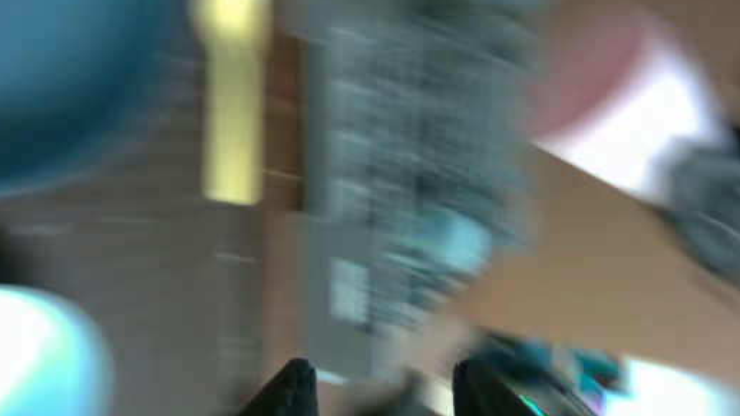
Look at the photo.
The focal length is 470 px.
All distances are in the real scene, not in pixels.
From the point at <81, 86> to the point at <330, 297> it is 25 centimetres.
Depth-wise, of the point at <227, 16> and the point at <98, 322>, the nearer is the point at <98, 322>.
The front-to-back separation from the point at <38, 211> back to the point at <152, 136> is 5 centimetres.
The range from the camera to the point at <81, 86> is 23 centimetres.
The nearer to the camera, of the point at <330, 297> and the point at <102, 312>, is the point at <102, 312>.
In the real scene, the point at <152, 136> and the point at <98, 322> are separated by 12 centimetres, point to point.
